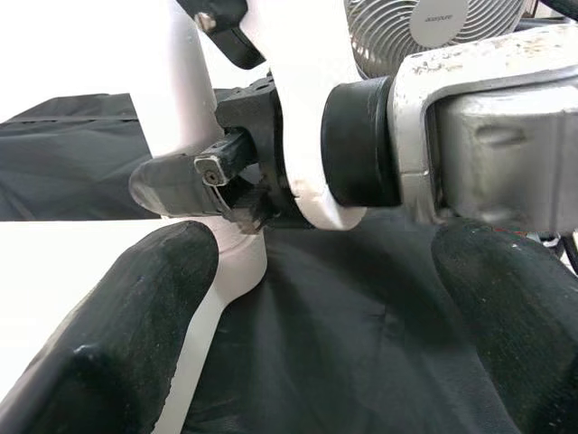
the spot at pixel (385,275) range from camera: 8.2 in.
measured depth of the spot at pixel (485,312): 3.0 in.
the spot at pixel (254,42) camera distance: 4.4 in.
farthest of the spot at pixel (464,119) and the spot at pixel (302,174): The spot at pixel (302,174).
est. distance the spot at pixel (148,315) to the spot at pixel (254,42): 3.4 in.
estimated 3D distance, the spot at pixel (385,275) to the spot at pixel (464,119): 5.3 in.
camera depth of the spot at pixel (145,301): 2.6 in.
